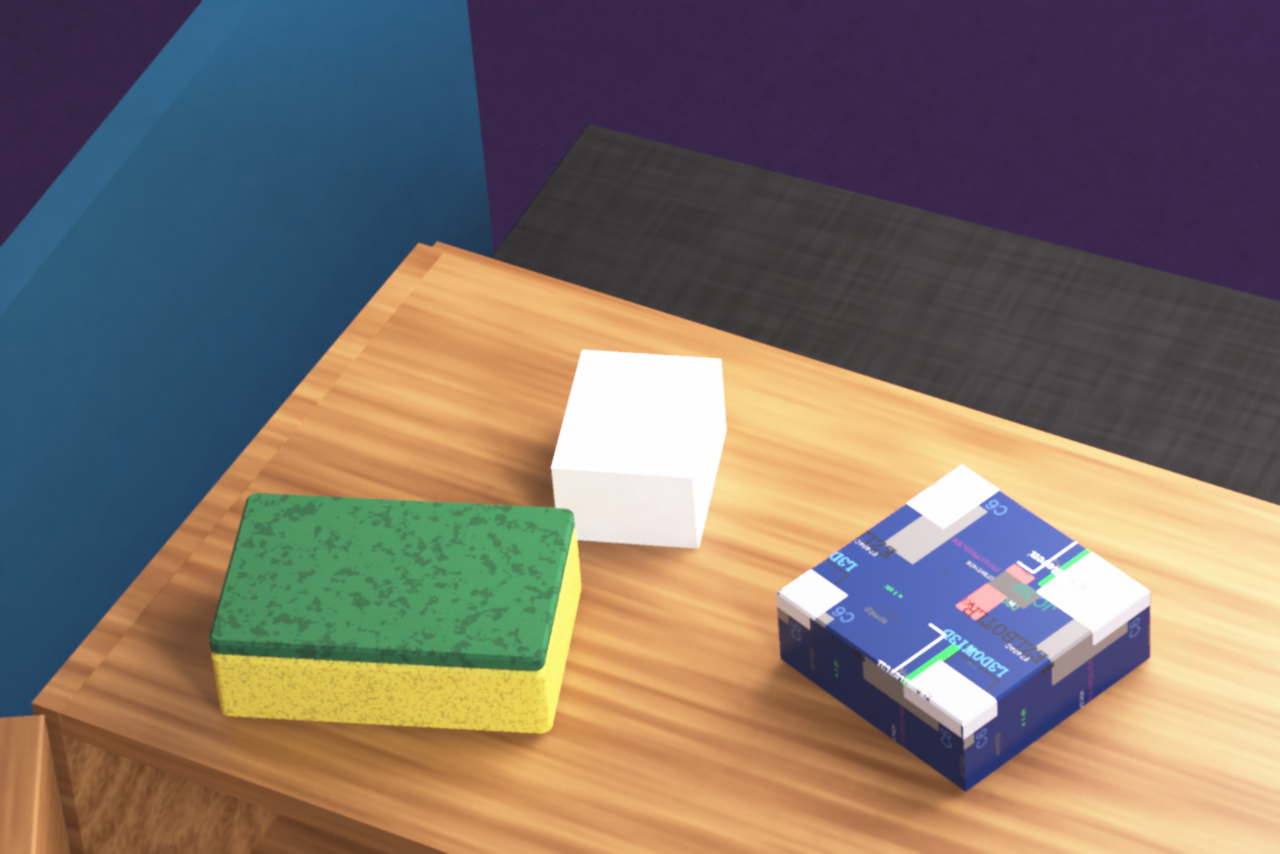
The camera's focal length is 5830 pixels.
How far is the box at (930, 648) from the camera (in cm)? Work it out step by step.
Actual size ≈ 8.1 cm
Edge pixels: (849, 708), (1076, 543)
Size in the image = sqrt((1076 - 849)^2 + (708 - 543)^2) = 281 px
Distance from the camera = focal length * actual size / size in the image = 5830 * 8.1 / 281 = 168.1 cm
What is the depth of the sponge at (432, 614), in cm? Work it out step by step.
Actual size ≈ 10.3 cm
Edge pixels: (218, 602), (573, 622)
Size in the image = sqrt((573 - 218)^2 + (622 - 602)^2) = 356 px
Distance from the camera = focal length * actual size / size in the image = 5830 * 10.3 / 356 = 168.7 cm
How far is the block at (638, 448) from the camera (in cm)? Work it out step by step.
Actual size ≈ 5.9 cm
Edge pixels: (632, 543), (645, 355)
Size in the image = sqrt((645 - 632)^2 + (543 - 355)^2) = 188 px
Distance from the camera = focal length * actual size / size in the image = 5830 * 5.9 / 188 = 183.0 cm
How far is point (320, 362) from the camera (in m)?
1.802
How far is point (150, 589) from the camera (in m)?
1.732
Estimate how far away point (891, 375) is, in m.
2.399
